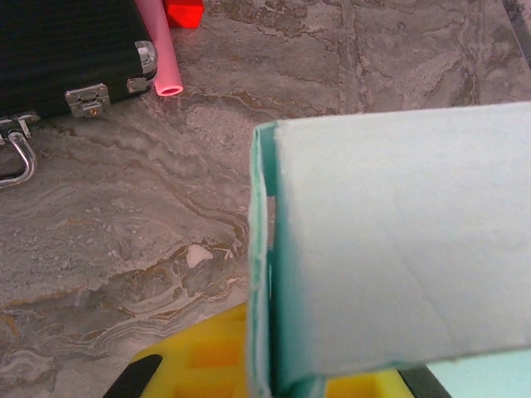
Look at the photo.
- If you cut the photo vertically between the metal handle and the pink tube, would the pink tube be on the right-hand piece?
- Yes
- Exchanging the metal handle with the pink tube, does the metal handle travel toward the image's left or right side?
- Right
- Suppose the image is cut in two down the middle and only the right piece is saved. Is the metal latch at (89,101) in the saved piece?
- No
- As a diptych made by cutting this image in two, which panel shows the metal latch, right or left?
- Left
